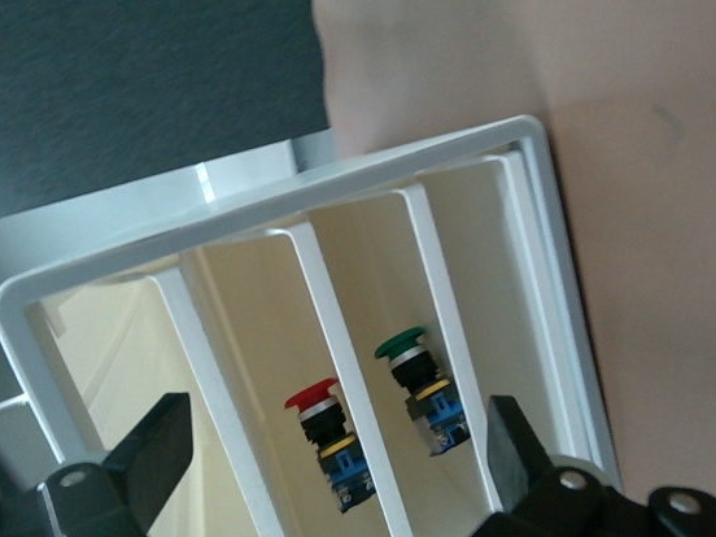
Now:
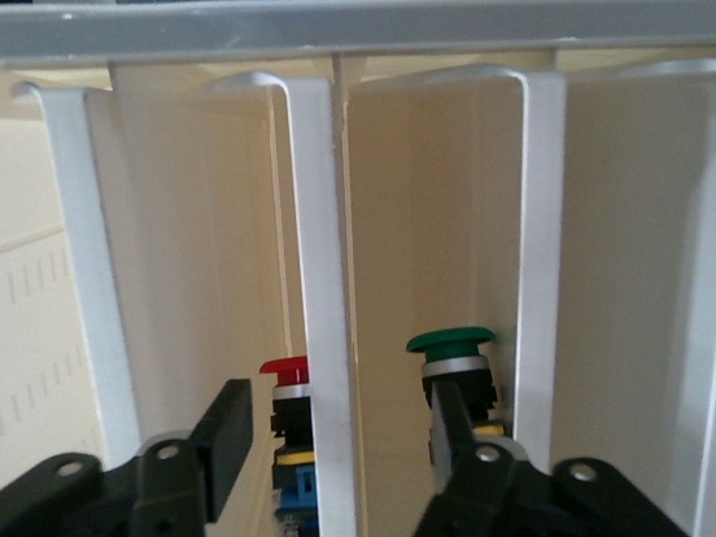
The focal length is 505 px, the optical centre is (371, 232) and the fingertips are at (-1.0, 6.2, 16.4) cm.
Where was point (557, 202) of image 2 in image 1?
[438, 247]
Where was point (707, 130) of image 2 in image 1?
[496, 186]
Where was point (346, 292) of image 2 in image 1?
[350, 333]
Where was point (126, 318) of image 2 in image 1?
[228, 389]
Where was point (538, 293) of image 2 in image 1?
[444, 296]
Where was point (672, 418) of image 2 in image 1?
[531, 339]
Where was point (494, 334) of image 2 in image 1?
[424, 328]
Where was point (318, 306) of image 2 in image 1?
[336, 344]
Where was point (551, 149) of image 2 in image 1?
[427, 221]
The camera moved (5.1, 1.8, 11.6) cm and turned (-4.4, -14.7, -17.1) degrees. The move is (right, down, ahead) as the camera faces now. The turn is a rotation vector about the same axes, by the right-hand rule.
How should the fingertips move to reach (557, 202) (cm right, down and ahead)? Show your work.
Same point in image 1: (438, 247)
Lens distortion: small
Without the rotation = (438, 247) rotated by (4.4, 14.7, 17.1) degrees = (573, 249)
Shift in y = 249 - 202 = 47 px
Pixels from centre = 249 - 232 = 17 px
Depth = (focal length · move down - pixels from centre · move ahead) / shift = (505 · 1.8 - 17 · 11.6) / 47 = (909 - 197.2) / 47 = 711.8 / 47 = 15.1 cm
Right of the camera = (x - centre x) · depth / focal length = (557 - 371) · 15.1 / 505 = 5.6 cm
Down from the camera = (y - centre y) · depth / focal length = (202 - 232) · 15.1 / 505 = -0.9 cm
From the fingertips = (right, down, depth) - fingertips = (5.6, -0.9, 15.1) - (-1.0, 6.2, 16.4) = (6.6, -7.1, -1.3) cm
Between the fingers? no
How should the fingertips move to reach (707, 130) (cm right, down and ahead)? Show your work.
Same point in image 1: (496, 186)
Lens distortion: small
Without the rotation = (496, 186) rotated by (4.4, 14.7, 17.1) degrees = (662, 204)
Shift in y = 204 - 130 = 74 px
Pixels from centre = 204 - 232 = -28 px
Depth = (focal length · move down - pixels from centre · move ahead) / shift = (505 · 1.8 - (-28) · 11.6) / 74 = (909 - (-324.8)) / 74 = 1233.8 / 74 = 16.7 cm
Right of the camera ≈ 11.3 cm
Down from the camera ≈ -3.4 cm
From the fingertips = (right, down, depth) - fingertips = (11.3, -3.4, 16.7) - (-1.0, 6.2, 16.4) = (12.3, -9.6, 0.3) cm
Between the fingers? no
